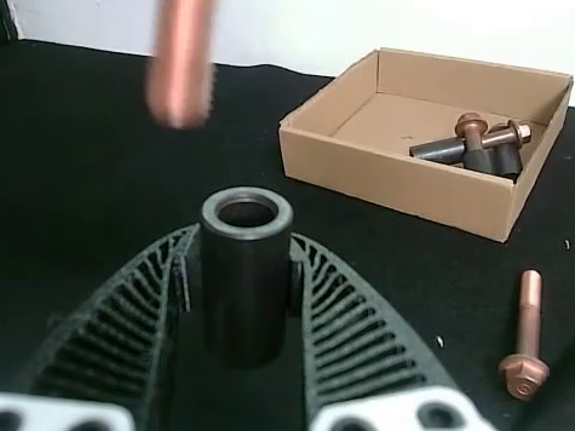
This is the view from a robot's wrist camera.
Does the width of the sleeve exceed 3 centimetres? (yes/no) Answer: no
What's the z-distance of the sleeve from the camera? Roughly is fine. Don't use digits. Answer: twelve centimetres
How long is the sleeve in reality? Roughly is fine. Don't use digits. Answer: four centimetres
